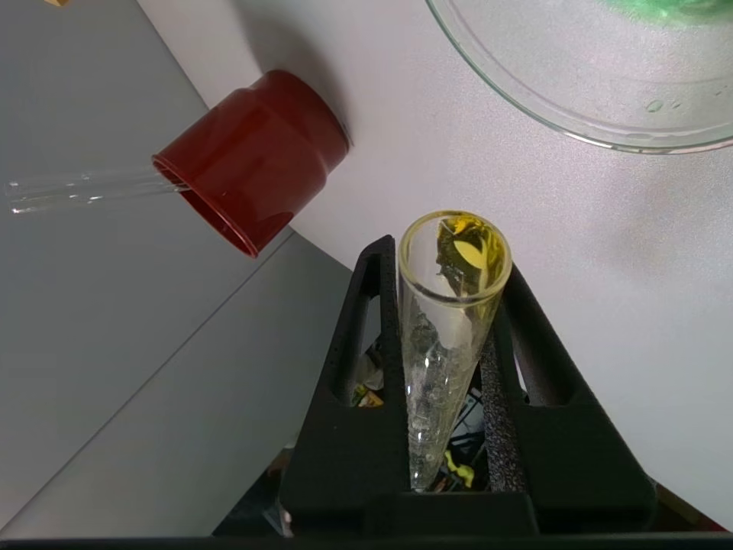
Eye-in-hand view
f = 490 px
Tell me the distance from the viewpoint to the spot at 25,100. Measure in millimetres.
about 369mm
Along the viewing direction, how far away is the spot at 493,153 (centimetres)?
about 21.3cm
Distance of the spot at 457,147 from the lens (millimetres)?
about 230mm
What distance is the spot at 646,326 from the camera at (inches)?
about 9.0in
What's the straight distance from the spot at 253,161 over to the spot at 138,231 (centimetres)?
about 26.9cm
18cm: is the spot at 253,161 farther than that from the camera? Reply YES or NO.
YES
